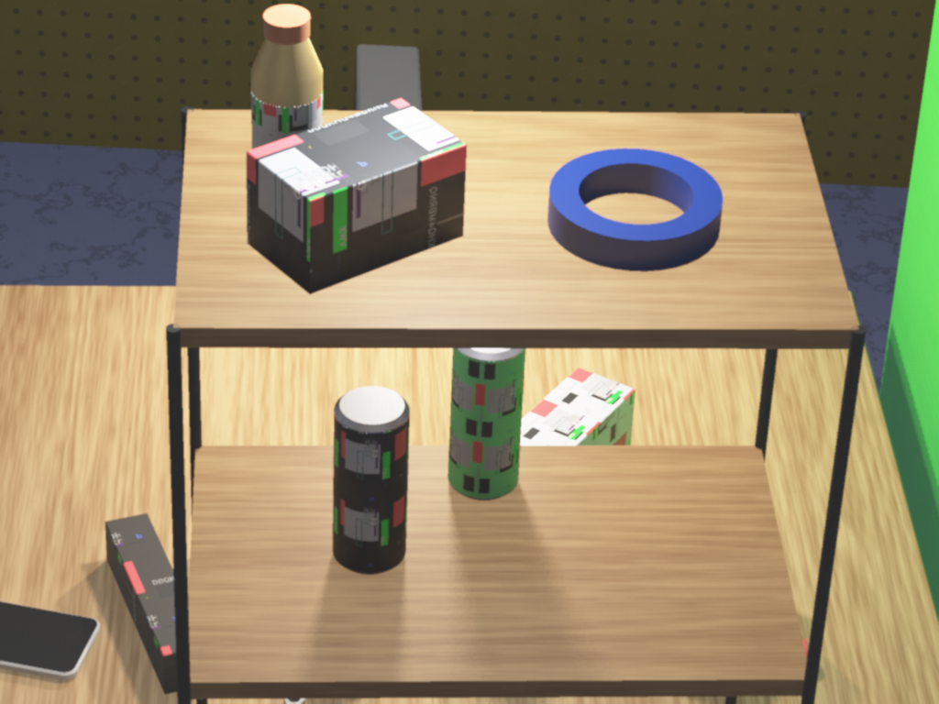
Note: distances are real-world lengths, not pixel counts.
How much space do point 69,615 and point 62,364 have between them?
0.386m

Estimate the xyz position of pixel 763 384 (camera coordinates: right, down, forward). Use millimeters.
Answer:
(221, 24, 2170)

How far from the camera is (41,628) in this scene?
2460 millimetres

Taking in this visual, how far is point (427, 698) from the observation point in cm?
241.7

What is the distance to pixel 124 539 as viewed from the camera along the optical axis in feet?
8.220

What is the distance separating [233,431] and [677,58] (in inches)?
82.48

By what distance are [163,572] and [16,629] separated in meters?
0.133

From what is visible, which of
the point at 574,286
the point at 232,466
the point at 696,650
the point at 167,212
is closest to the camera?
the point at 574,286

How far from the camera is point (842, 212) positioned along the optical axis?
471.1cm

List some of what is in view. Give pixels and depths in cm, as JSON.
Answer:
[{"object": "can", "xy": [485, 421], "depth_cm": 209.2}, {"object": "box", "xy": [355, 194], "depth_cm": 181.0}]

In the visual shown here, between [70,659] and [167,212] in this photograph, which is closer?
[70,659]

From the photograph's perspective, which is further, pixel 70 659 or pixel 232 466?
pixel 70 659

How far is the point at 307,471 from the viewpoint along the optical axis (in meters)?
2.160

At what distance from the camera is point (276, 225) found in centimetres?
183.4

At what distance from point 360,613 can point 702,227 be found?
0.385 metres

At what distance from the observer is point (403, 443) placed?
2.007 meters

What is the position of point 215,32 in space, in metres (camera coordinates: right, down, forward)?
(-0.410, -0.517, 4.664)

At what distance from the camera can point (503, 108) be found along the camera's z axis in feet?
15.497
